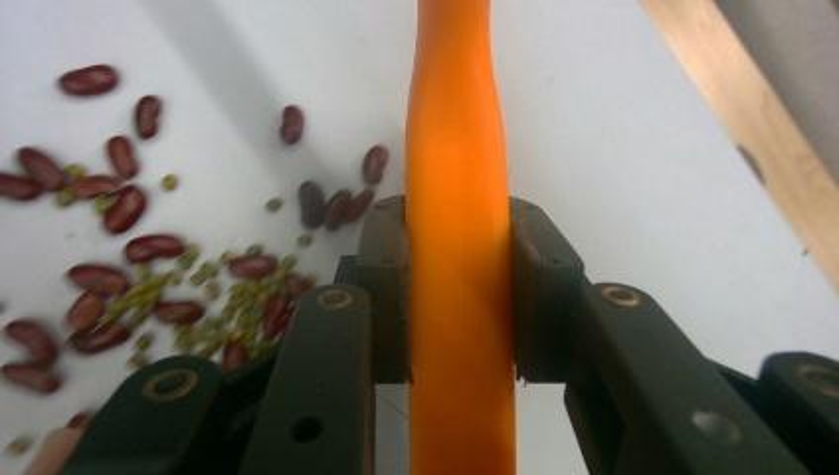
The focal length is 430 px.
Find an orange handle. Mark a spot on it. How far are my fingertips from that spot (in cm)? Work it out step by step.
Where the fingertips would meet: at (452, 262), depth ≈ 11.2 cm
Orange handle: at (462, 394), depth ≈ 7.6 cm
Ahead = object depth − fingertip depth = 7.6 − 11.2 = -3.6 cm
Right of the fingertips ≈ -0.1 cm
Down from the fingertips ≈ 2.1 cm
Distance = √(ahead² + right² + down²) = √((-3.6)² + (-0.1)² + 2.1²) = 4.2 cm
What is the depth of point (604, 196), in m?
0.213
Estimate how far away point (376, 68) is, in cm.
17.9
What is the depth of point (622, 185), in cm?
21.8
